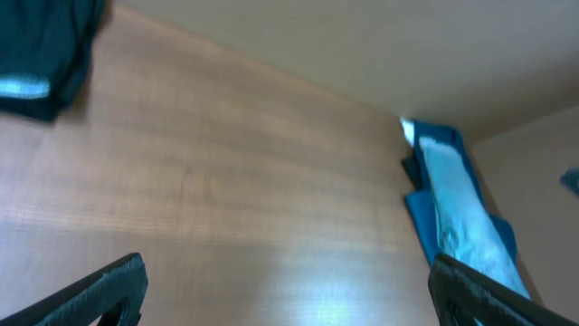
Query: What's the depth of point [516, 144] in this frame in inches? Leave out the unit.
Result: 35
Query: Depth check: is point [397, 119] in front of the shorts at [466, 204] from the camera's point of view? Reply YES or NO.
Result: NO
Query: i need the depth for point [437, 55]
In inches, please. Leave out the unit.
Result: 24
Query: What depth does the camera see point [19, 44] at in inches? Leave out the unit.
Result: 13
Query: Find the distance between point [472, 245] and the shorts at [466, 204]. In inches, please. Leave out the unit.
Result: 4
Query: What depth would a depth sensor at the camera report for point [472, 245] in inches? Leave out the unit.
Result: 24
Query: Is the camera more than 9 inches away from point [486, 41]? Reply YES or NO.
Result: YES
